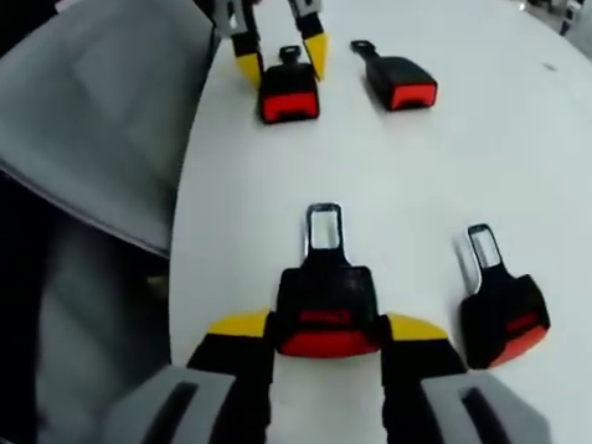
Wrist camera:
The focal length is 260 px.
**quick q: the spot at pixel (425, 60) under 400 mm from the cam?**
yep

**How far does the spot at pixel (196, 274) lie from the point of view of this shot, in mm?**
Measured from the camera, the spot at pixel (196, 274) is 160 mm away.

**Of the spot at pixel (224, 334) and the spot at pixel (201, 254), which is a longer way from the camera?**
Of the spot at pixel (224, 334) and the spot at pixel (201, 254), the one sitting further away is the spot at pixel (201, 254).

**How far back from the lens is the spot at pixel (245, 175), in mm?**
The distance from the camera to the spot at pixel (245, 175) is 193 mm.

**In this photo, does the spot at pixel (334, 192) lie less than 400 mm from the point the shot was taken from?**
yep

